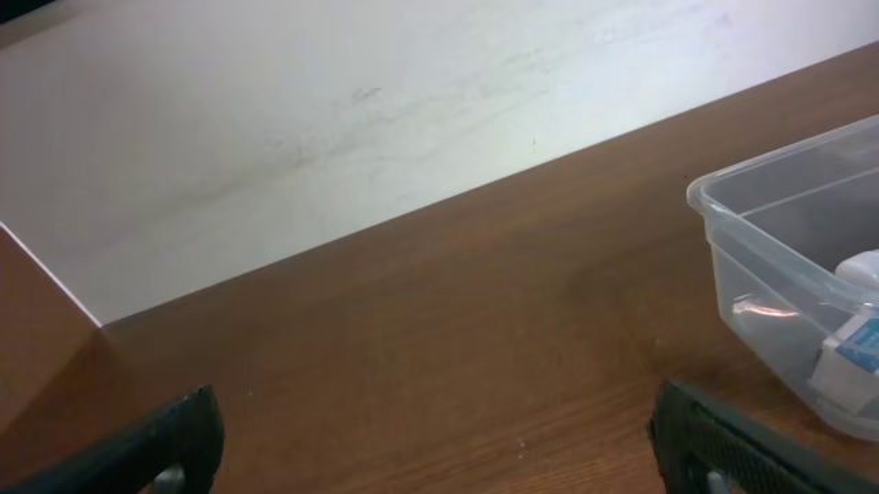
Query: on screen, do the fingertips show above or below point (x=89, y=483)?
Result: above
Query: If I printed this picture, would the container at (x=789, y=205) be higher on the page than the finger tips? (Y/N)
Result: Y
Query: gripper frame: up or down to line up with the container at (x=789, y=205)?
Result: down
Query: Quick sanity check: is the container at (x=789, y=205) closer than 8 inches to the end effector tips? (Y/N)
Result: N
